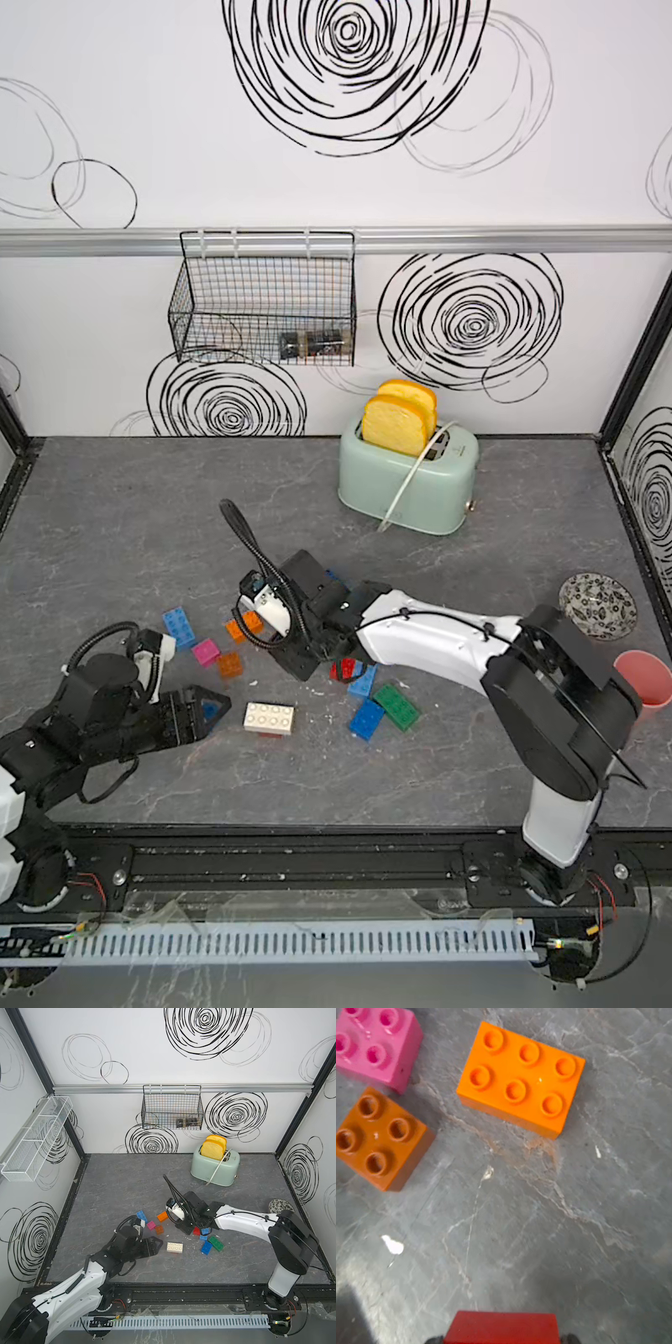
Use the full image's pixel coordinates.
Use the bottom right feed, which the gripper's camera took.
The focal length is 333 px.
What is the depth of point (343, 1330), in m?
0.153
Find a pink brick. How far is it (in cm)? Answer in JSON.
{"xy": [370, 1041], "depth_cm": 14.5}
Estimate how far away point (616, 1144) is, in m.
0.157
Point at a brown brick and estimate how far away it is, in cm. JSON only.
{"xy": [379, 1138], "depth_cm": 14.1}
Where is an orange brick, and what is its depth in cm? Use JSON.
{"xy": [520, 1077], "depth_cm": 14.2}
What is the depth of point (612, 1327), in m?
0.150
